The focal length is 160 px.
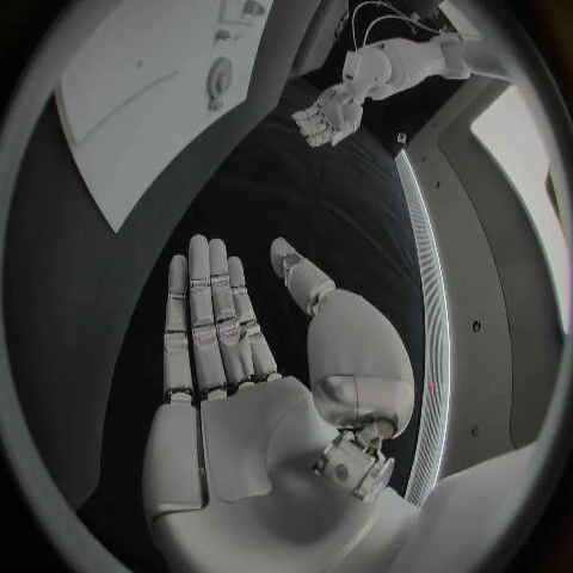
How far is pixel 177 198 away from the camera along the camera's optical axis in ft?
0.83

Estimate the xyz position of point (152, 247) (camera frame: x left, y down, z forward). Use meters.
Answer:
(0.235, -0.054, 0.234)

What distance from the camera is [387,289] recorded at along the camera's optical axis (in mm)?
903

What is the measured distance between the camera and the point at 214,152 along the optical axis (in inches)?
12.18

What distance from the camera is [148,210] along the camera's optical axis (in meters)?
0.19

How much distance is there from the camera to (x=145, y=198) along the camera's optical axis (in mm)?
168

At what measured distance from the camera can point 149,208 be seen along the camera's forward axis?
188 mm

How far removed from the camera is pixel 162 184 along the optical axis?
0.19 metres

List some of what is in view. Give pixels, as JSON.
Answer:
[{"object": "board", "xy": [133, 119]}]

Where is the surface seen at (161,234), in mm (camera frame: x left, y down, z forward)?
(229, -77, 251)

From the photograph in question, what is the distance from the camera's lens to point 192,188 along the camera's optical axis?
29.6 centimetres
